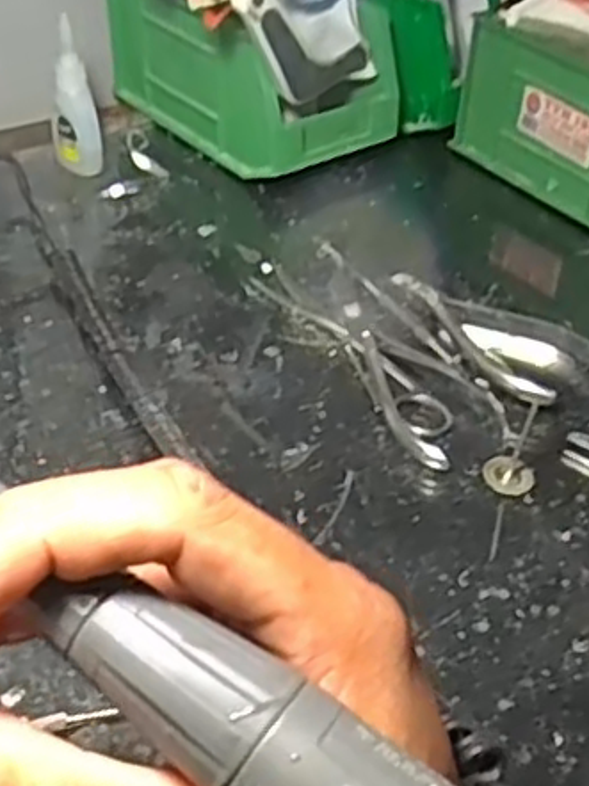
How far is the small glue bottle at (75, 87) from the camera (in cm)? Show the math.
Endpoints: (63, 12), (84, 177)
Actual size ~ 9.3 cm
Size in the image = sqrt((84 - 63)**2 + (177 - 12)**2) = 166 px
Focal length ~ 1010 px
Depth = focal length * actual size / size in the image = 1010 * 9.3 / 166 = 56.6 cm
